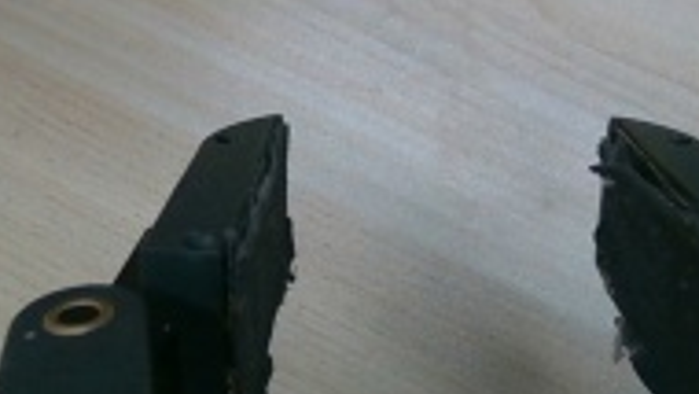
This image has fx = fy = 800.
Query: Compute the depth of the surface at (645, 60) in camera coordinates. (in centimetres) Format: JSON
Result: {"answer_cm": 14.4}
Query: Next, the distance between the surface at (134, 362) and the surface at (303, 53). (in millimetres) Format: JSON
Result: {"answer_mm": 94}
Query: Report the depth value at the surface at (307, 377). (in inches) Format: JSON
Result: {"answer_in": 5.1}
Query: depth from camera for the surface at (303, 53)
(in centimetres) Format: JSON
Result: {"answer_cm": 14.9}
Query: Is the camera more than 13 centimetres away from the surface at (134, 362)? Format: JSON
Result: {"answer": false}
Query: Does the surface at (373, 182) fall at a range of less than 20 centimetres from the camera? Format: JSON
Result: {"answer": true}
